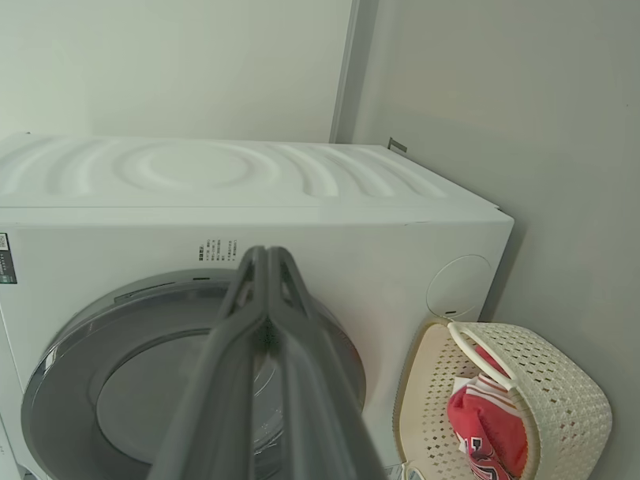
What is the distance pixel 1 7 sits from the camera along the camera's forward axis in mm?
552

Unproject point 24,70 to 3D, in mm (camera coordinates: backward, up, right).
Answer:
(-604, 308, -533)

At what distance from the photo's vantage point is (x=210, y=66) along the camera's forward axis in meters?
0.716

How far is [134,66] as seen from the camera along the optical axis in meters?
0.674

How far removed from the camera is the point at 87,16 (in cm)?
60.3

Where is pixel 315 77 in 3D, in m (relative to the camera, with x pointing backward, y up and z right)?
(-0.807, 0.339, -0.011)

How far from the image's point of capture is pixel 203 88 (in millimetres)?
731

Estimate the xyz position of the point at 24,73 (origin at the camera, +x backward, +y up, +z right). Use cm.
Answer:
(-60.6, 30.3, -53.4)

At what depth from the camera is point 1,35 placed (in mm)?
569

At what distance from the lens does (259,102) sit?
0.777 m

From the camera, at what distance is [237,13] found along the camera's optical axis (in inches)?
27.12

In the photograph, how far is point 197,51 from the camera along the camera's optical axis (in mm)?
695
